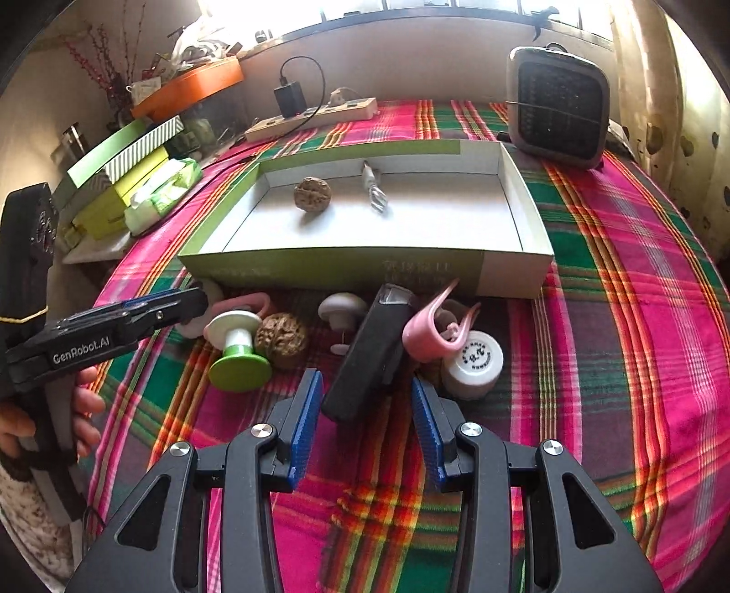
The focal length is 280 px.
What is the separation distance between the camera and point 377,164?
0.238m

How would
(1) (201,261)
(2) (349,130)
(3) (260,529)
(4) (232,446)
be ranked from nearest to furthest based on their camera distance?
(3) (260,529) < (4) (232,446) < (1) (201,261) < (2) (349,130)

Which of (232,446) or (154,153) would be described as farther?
(154,153)

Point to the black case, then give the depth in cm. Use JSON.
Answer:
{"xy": [369, 351], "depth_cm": 11.4}

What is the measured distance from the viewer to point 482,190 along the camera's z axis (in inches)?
8.11

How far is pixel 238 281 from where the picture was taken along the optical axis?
18.3 cm

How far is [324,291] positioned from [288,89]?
0.443 metres

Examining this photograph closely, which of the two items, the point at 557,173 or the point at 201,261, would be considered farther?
the point at 557,173

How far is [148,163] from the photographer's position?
360 mm

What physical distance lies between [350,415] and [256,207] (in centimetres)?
23.5

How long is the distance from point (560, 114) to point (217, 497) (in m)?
0.405

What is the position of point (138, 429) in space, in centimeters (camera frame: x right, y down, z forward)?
(-15.6, 8.7, 13.5)

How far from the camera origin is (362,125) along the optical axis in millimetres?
370

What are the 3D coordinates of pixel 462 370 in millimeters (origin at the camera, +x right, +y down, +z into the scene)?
(41, 27, 108)

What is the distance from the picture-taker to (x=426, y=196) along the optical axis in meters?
0.211

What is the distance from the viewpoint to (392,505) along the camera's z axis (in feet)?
0.312

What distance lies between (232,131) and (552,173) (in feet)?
2.181

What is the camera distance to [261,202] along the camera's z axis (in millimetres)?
261
